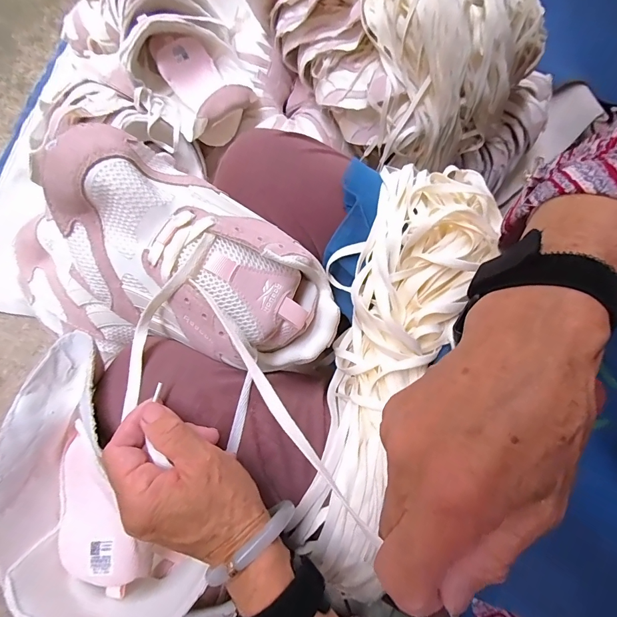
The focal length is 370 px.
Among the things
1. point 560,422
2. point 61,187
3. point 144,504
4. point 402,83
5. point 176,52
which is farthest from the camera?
point 176,52

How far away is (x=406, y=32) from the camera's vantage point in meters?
0.523

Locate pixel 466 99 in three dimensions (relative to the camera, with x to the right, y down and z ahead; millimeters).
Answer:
(240, -317, 568)

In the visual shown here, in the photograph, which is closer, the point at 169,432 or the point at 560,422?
the point at 560,422

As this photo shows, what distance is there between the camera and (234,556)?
21.7 cm

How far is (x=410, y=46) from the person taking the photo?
0.533 metres

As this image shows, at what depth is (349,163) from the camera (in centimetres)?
35.5

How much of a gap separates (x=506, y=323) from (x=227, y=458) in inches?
7.06

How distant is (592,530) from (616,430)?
0.051 meters

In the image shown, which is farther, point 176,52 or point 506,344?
point 176,52

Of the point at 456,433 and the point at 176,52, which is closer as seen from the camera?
the point at 456,433

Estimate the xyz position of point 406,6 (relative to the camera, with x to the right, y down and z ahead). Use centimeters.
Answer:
(13.2, -41.0, 50.7)

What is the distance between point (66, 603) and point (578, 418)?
0.359 m

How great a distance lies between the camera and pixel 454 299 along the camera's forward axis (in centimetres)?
31.5

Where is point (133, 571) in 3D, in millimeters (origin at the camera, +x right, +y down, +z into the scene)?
(-136, 204, 291)

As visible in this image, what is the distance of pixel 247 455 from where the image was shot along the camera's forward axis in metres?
0.267

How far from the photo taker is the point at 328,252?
34.0 cm

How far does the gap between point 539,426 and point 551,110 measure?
106.6 centimetres

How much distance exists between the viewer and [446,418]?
14.3 centimetres

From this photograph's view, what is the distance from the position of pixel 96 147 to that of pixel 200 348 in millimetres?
157

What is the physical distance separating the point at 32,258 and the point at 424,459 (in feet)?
1.270

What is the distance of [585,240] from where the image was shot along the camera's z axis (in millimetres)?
174

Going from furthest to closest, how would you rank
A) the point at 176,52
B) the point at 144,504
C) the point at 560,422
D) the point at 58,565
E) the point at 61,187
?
the point at 176,52 → the point at 58,565 → the point at 61,187 → the point at 144,504 → the point at 560,422
